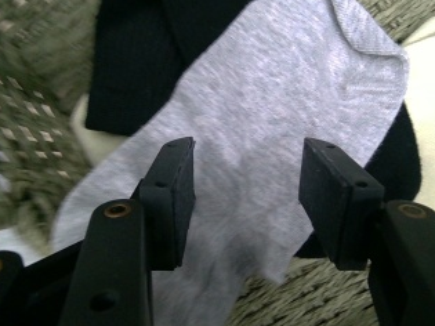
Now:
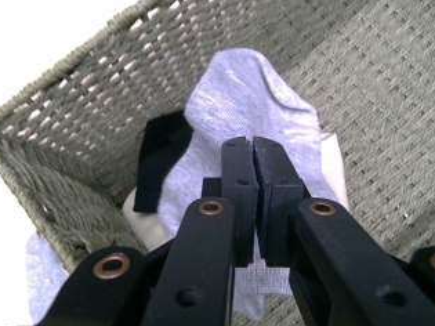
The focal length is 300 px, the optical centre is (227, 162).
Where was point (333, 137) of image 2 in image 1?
out of view
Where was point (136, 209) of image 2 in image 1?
[89, 126]
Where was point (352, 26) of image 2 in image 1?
out of view
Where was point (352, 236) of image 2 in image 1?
on the gripper
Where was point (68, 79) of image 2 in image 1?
out of view
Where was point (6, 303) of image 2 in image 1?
out of view
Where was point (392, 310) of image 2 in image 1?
on the gripper
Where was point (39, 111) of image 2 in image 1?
out of view
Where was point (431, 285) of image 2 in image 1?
on the gripper
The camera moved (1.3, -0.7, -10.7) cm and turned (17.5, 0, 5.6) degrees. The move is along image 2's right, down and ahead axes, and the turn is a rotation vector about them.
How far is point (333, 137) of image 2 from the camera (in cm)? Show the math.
Same point in image 1: out of view, so can't triangulate
Depth by eye ≈ 24.2 cm
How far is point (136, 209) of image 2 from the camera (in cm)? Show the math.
Same point in image 1: (89, 126)
Lens distortion: small
Without the rotation = (89, 126) rotated by (-17.5, 0, -5.6) degrees = (88, 232)
Shift in x = 88 − 136 = -48 px
Pixels from centre = 88 − 227 = -139 px
Depth = (focal length × move right − pixels from centre × move ahead) ÷ shift = (300 × 1.3 − (-139) × (-10.7)) ÷ (-48) = (390 − 1487.3) ÷ (-48) = -1097.3 ÷ (-48) = 22.9 cm
